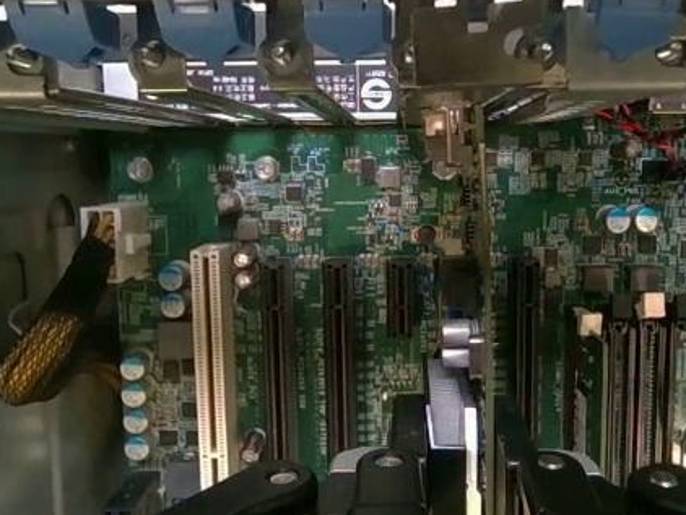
Q1. Which is further into the scene, the spot at pixel 130,330 or the spot at pixel 564,90?
A) the spot at pixel 564,90
B) the spot at pixel 130,330
A1. B

Q2. From this vantage point, how far off is the spot at pixel 512,137?
A) 0.121 metres
B) 0.071 metres
C) 0.346 metres
D) 0.204 metres
A2. D

Q3. Any idea how far the spot at pixel 512,137 is from the spot at pixel 130,330?
A) 0.143 metres
B) 0.094 metres
C) 0.061 metres
A3. A

Q4. Of the spot at pixel 438,67 and the spot at pixel 25,192, which sits deeper in the scene?
A) the spot at pixel 25,192
B) the spot at pixel 438,67
A4. A

Q5. How far into the scene is the spot at pixel 599,257, counting from the camera?
A) 0.136 metres
B) 0.208 metres
A5. B

Q6. How far does the spot at pixel 431,278 lie from the point of view of this shot?
A) 0.119 metres
B) 0.213 metres
C) 0.382 metres
A6. B

